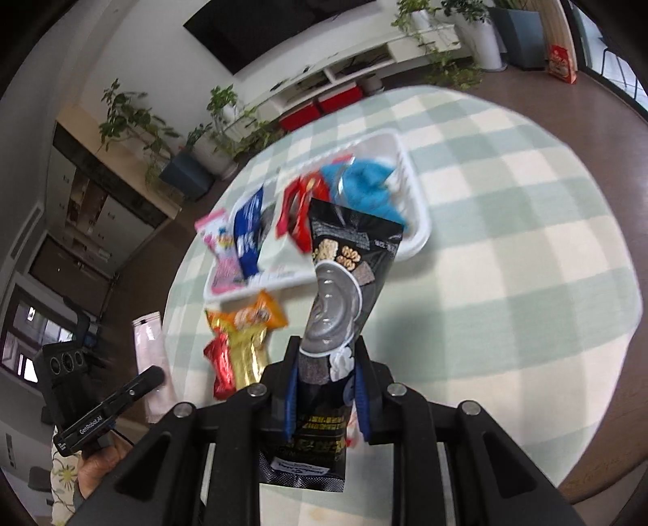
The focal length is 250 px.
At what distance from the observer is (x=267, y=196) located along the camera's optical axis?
0.370 m

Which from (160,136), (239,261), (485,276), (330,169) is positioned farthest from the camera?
(160,136)

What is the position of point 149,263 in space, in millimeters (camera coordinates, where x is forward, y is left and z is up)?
(2467, 2130, 212)

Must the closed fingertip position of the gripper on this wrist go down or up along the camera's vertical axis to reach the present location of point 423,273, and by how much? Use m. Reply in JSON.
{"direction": "up", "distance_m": 0.043}

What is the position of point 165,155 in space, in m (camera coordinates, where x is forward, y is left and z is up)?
(1.943, 1.651, 1.303)

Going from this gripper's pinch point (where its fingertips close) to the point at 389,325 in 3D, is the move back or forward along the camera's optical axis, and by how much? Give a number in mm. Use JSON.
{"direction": "forward", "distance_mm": 60}

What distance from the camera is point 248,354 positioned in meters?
0.222

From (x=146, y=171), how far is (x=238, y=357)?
316.3cm

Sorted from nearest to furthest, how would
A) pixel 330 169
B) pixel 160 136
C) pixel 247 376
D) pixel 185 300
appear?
pixel 247 376 → pixel 330 169 → pixel 185 300 → pixel 160 136

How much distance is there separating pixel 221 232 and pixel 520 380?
349 millimetres

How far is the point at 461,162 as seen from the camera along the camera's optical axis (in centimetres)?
22.5

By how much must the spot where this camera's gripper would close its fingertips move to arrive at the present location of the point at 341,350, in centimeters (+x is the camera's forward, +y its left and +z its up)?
(-3.3, -0.5, 0.9)

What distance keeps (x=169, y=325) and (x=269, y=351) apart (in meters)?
0.276

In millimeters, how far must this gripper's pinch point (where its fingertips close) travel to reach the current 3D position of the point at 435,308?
97

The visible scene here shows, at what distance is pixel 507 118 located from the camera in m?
0.213

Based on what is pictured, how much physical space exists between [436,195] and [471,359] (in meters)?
0.163

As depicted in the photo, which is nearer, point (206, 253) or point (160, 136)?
point (206, 253)

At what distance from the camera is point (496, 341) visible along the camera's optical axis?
0.139 m

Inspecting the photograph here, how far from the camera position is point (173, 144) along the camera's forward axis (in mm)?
1888

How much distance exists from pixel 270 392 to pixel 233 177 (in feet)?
7.673

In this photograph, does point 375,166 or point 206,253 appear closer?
point 375,166

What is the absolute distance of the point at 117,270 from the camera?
3.629 meters

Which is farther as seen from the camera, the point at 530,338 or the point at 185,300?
the point at 185,300

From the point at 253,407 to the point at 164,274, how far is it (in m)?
2.398

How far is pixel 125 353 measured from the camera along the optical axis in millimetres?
1903

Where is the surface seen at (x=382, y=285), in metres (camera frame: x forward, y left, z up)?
(0.109, -0.025, -0.002)

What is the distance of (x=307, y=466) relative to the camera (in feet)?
0.286
